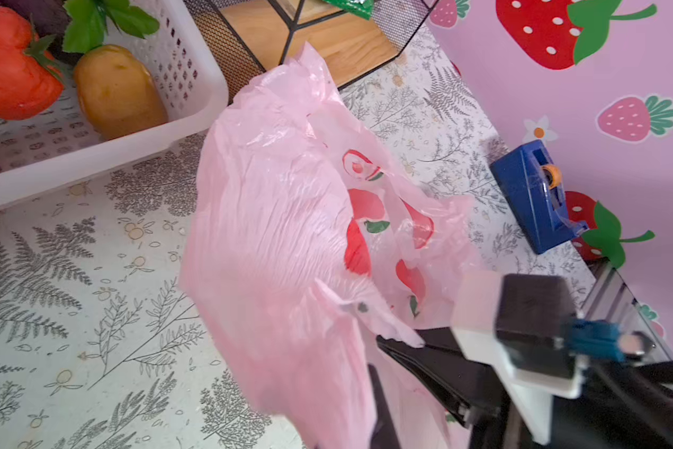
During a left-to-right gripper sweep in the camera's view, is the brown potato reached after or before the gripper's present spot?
Before.
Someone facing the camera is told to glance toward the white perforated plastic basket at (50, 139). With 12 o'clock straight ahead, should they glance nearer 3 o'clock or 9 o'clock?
3 o'clock.
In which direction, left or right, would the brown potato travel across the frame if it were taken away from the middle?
Left.
